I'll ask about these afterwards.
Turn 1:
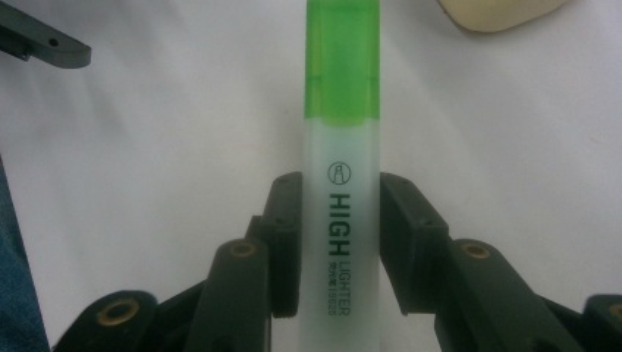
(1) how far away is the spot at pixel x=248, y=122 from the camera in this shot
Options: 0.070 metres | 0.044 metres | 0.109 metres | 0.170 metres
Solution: 0.170 metres
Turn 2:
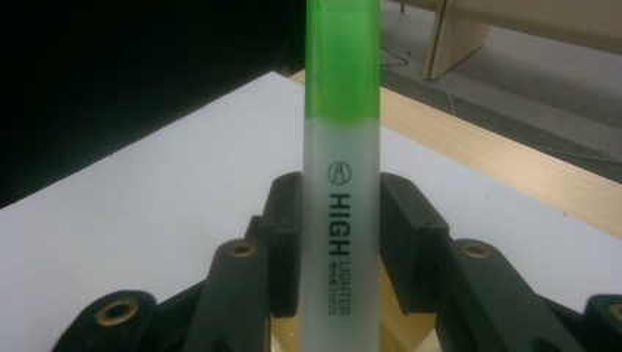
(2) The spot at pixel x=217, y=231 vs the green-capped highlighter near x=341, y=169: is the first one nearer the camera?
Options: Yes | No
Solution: No
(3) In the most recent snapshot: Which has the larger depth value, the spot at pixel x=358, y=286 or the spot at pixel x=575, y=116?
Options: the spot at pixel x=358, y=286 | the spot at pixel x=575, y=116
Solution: the spot at pixel x=575, y=116
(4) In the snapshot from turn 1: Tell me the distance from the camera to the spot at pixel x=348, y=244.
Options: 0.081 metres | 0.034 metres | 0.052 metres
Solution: 0.081 metres
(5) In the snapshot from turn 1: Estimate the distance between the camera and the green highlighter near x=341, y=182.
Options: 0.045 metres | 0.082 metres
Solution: 0.082 metres
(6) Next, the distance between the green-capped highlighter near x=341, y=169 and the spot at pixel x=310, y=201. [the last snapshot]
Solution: 0.012 metres
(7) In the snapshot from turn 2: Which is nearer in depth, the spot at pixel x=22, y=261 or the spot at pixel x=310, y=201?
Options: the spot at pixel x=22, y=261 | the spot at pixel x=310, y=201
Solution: the spot at pixel x=310, y=201
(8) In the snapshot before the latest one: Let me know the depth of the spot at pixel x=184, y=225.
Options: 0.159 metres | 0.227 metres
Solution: 0.159 metres
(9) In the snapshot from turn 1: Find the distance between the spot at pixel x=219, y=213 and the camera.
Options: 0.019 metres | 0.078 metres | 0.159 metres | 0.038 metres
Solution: 0.159 metres
